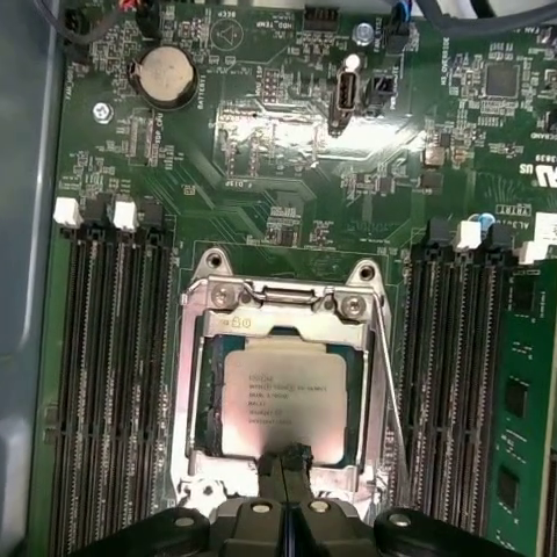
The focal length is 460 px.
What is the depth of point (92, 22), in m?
0.174
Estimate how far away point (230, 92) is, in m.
0.172
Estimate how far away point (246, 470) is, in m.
0.164
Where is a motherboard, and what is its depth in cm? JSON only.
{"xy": [267, 151], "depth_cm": 17.2}
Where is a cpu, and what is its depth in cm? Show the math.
Position in the image: (279, 389)
Edges: (222, 399), (346, 409)
Size in pixels = sqrt((346 - 222)**2 + (409 - 399)**2) = 124 px
True size ~ 4.4 cm
Distance = focal length * true size / size in pixels = 460 * 4.4 / 124 = 16.3 cm
